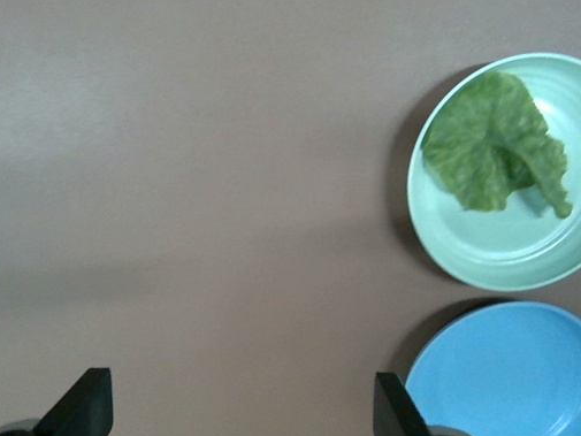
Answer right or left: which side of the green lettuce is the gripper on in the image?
left

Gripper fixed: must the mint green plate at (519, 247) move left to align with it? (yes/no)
yes

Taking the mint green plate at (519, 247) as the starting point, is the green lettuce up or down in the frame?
up

